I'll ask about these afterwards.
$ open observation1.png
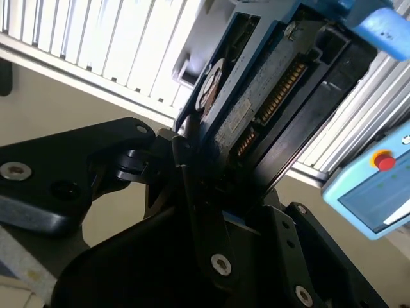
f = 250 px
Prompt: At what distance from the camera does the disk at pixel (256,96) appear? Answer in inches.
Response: The disk at pixel (256,96) is at a depth of 4.3 in.

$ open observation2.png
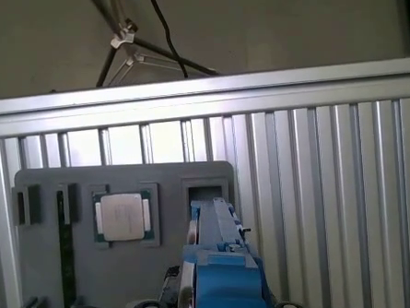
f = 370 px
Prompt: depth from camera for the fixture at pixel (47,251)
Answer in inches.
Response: In this image, the depth of the fixture at pixel (47,251) is roughly 12.9 in.

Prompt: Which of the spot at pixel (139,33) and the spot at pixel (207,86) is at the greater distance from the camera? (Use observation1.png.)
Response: Of the pair the spot at pixel (139,33) and the spot at pixel (207,86), the one farther out is the spot at pixel (139,33).

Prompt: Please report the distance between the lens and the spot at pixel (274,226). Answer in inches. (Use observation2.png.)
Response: Looking through the camera, the spot at pixel (274,226) is about 13.8 in away.

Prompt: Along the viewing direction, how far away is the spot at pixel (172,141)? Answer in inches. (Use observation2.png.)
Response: From the lens, the spot at pixel (172,141) is about 13.6 in away.

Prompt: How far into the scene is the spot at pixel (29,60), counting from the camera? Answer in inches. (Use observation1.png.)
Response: The distance between the lens and the spot at pixel (29,60) is 15.5 in.

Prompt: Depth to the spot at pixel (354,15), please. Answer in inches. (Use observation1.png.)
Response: The z-distance from the camera to the spot at pixel (354,15) is 3.1 in.

